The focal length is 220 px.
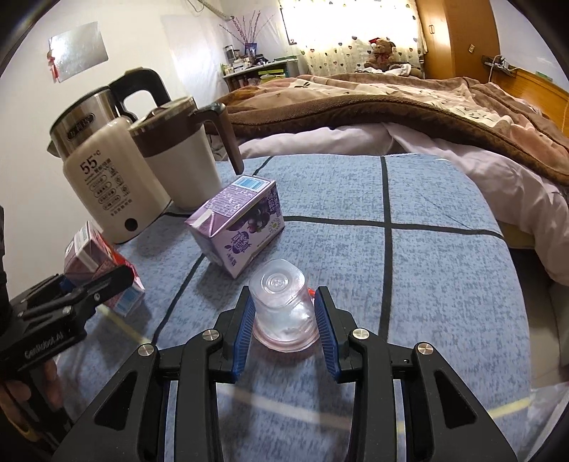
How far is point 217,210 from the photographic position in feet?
0.506

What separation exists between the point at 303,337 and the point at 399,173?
210 mm

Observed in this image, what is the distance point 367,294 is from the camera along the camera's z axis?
0.139 m

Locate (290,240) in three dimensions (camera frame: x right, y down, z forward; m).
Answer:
(0.006, 0.001, 0.189)

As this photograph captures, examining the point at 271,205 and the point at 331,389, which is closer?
the point at 331,389

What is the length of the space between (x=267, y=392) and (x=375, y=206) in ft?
0.587

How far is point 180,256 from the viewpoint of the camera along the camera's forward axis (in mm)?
208

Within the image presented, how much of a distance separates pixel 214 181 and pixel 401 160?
0.249m

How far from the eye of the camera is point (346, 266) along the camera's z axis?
0.519 feet

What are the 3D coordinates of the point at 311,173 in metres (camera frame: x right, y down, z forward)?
(0.034, -0.079, 0.251)

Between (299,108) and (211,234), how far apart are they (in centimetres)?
45.3

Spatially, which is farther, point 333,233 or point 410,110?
point 410,110

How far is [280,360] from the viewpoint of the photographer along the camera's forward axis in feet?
0.396

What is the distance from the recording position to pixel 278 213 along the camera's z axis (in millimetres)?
188

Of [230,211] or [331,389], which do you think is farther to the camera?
[230,211]

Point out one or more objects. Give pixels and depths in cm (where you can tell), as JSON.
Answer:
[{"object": "blue-clothed table", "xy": [427, 267], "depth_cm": 13.8}, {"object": "clear plastic jelly cup", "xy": [283, 307]}, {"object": "brown blanket", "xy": [391, 103], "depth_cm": 34.5}]

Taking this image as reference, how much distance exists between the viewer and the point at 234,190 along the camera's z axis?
169 millimetres

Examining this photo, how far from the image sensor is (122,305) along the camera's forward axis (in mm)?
133
